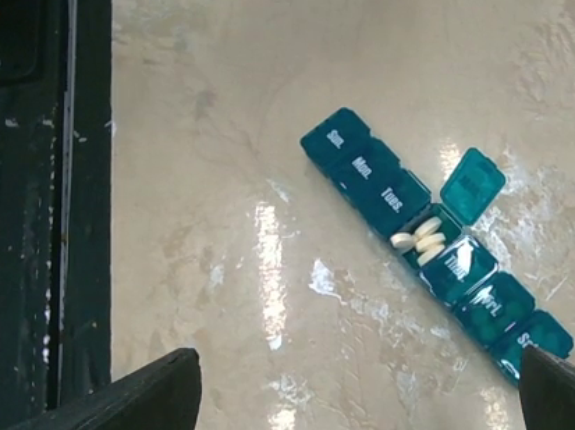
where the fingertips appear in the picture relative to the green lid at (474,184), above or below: Below.
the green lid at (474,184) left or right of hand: Right.
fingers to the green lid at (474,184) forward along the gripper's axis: 6.1 in.
